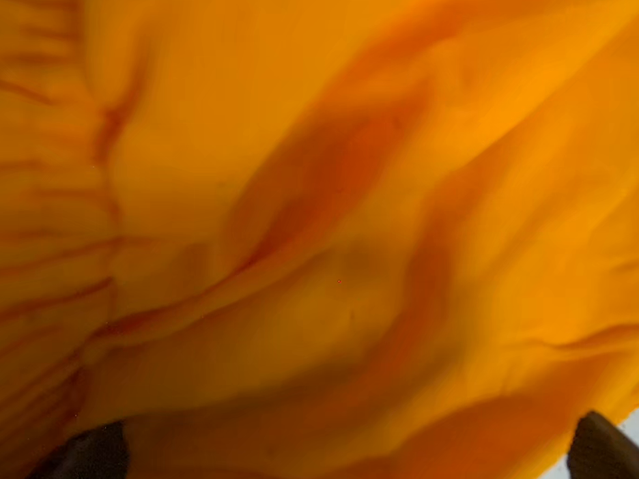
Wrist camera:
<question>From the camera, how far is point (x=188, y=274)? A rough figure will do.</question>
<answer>10 centimetres</answer>
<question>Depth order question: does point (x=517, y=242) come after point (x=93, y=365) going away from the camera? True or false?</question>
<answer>True</answer>
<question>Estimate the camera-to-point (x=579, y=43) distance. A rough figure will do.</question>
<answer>11 centimetres</answer>
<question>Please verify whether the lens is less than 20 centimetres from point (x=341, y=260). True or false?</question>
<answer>True</answer>
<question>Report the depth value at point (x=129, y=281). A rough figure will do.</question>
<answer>10 centimetres</answer>
